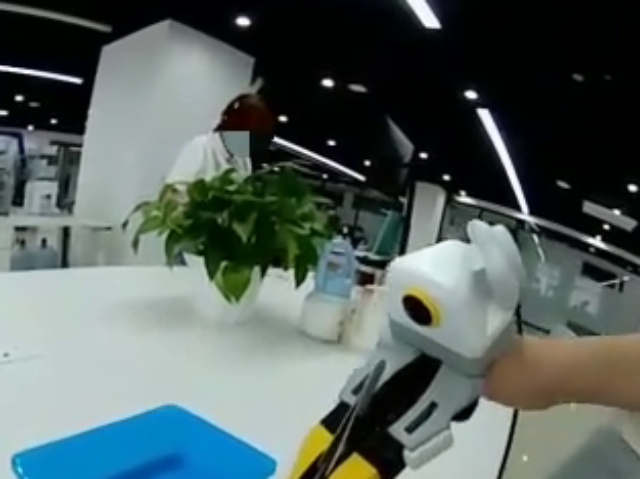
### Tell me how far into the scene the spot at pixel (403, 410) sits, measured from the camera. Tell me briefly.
9.9 in or so.

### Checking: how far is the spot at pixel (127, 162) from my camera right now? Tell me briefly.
Estimated at 114.3 in.

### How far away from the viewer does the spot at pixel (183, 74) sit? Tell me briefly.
That's 118.9 in.

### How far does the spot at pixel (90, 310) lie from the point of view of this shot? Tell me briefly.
The depth is 28.8 in.

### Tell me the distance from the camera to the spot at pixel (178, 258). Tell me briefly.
32.8 in, roughly.

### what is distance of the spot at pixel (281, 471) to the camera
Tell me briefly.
I'd estimate 14.3 in.

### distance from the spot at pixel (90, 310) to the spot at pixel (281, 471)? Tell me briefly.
About 21.8 in.

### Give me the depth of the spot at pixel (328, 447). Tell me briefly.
Approximately 9.3 in.

